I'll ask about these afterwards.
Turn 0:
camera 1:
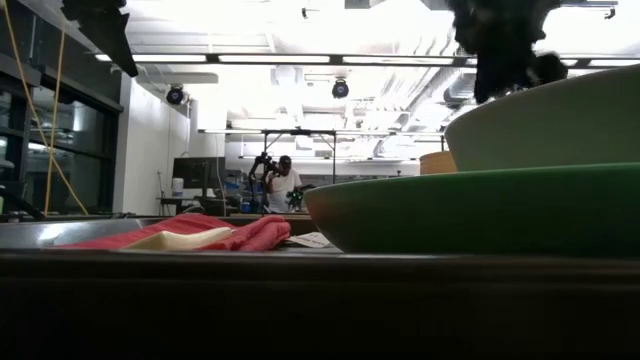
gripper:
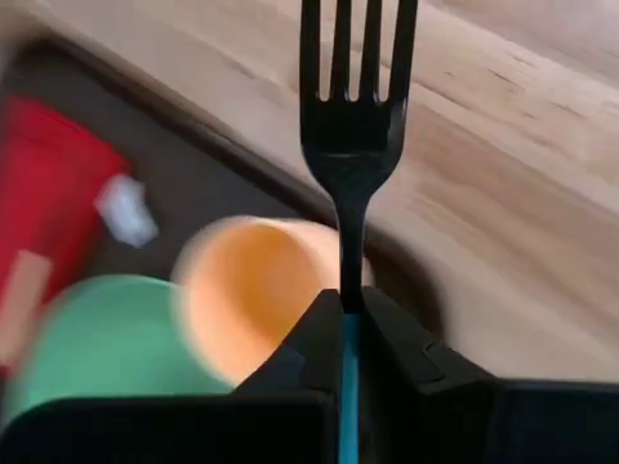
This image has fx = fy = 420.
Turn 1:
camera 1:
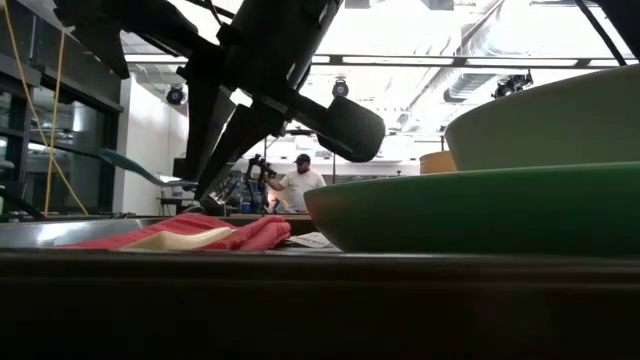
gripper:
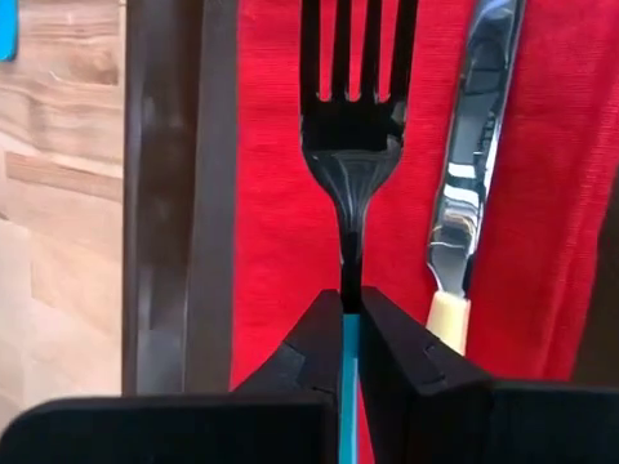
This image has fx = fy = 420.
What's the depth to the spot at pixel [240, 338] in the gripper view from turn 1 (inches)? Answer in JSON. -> {"result_in": 6.8}
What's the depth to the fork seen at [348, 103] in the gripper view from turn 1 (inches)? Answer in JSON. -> {"result_in": 3.6}
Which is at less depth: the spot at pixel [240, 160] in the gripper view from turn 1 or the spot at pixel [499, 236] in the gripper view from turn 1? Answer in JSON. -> {"result": "spot at pixel [499, 236] in the gripper view from turn 1"}
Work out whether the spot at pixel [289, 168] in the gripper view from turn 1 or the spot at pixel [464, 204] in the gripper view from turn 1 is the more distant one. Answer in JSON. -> {"result": "spot at pixel [289, 168] in the gripper view from turn 1"}
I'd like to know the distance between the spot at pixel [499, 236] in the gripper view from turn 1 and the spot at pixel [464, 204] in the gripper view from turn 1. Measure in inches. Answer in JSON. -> {"result_in": 0.5}
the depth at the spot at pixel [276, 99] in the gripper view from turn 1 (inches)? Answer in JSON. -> {"result_in": 5.6}
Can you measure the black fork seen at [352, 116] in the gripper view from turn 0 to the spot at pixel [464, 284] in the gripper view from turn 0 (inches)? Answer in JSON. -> {"result_in": 7.8}
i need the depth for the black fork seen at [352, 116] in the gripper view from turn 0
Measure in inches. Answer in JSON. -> {"result_in": 3.7}
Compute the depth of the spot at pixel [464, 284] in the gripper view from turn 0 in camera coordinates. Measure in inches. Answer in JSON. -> {"result_in": 10.3}
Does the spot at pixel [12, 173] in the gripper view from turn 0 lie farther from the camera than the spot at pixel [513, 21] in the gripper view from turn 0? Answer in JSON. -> {"result": true}
